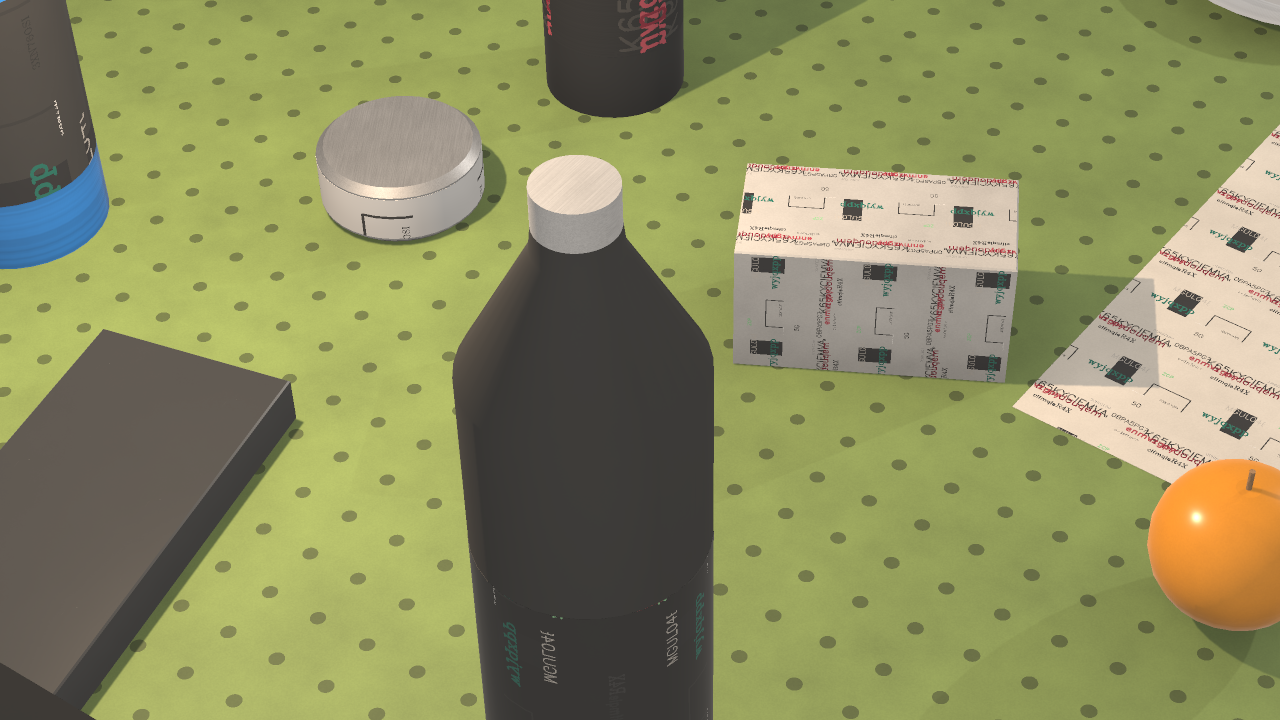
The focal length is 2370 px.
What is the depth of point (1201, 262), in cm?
118.5
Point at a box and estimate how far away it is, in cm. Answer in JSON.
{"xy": [875, 272], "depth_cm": 108.6}
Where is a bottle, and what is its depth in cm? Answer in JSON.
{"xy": [588, 471], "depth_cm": 76.7}
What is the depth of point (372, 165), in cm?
119.9
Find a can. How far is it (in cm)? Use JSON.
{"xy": [400, 168], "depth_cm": 119.6}
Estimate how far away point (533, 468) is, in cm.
77.0
